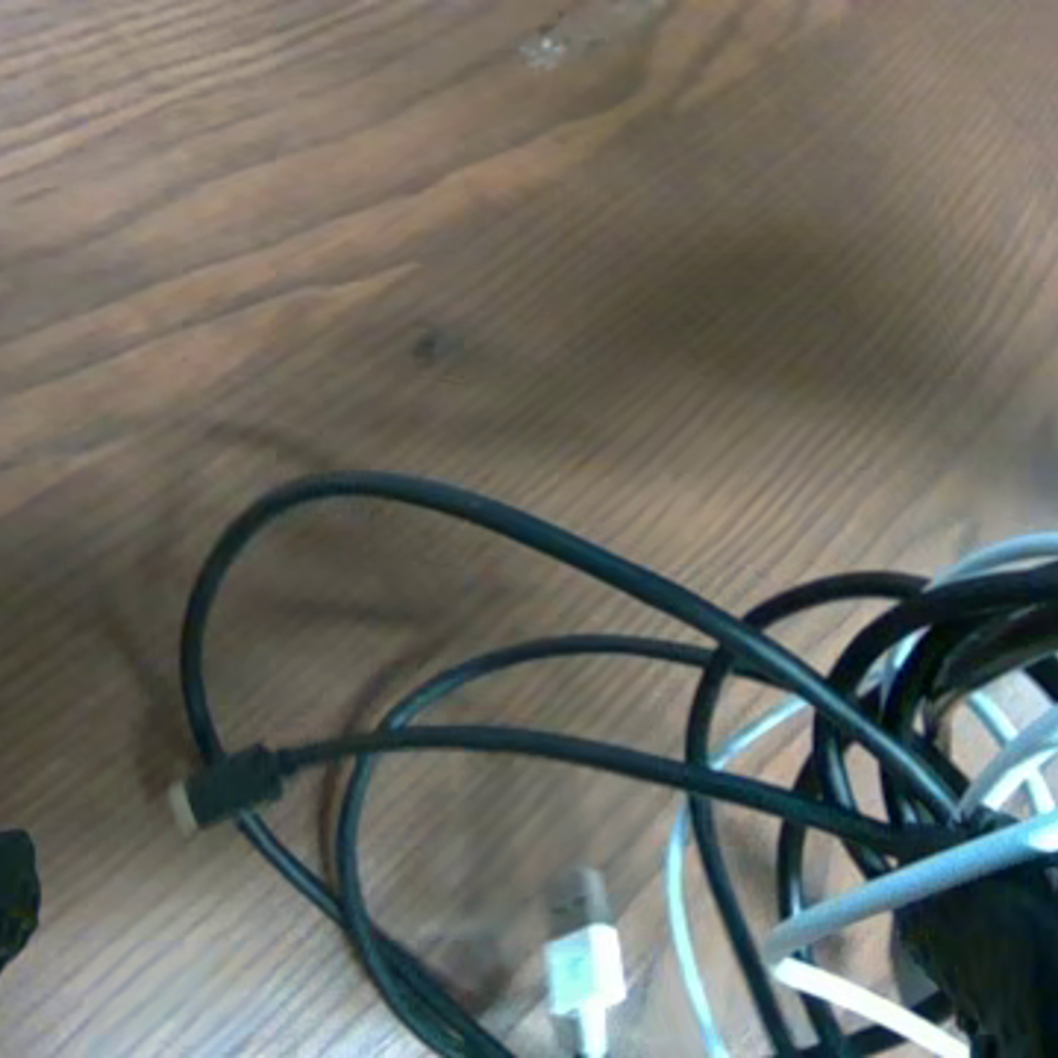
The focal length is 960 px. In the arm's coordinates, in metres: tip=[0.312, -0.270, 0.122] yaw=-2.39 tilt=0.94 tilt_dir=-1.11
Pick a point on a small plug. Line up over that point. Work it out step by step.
Small plug: at (233, 789)
Spot straight below the gripper: (244, 917)
Offset right in the image ≈ -0.007 m
Offset up in the image ≈ 0.025 m
Image right, in the arm's axes = (cos(yaw), sin(yaw)) = (cos(-2.39), sin(-2.39)) = (-0.731, -0.683)
Image up, in the arm's axes = (-sin(yaw), cos(yaw)) = (0.683, -0.731)
Move = offset right · image right + offset up · image up = -0.007 · (-0.731, -0.683) + 0.025 · (0.683, -0.731) = (0.022, -0.013) m
Target = tip + move = (0.312, -0.270) + (0.022, -0.013) = (0.334, -0.283) m
Distance to move = √(0.022² + (-0.013)²) = 0.026 m
Already lined up (within 0.02 m)? 0.026 ≥ 0.02, so no
